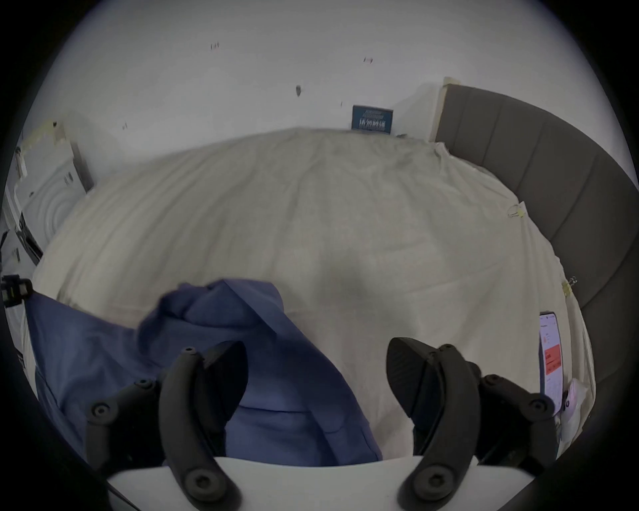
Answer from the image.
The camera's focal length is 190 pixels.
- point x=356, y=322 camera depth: 152 mm
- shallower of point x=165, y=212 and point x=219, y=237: Point x=219, y=237
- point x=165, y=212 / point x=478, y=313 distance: 481 mm
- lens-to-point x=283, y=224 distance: 234 mm
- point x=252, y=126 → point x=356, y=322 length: 852 mm
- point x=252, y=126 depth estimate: 652 mm
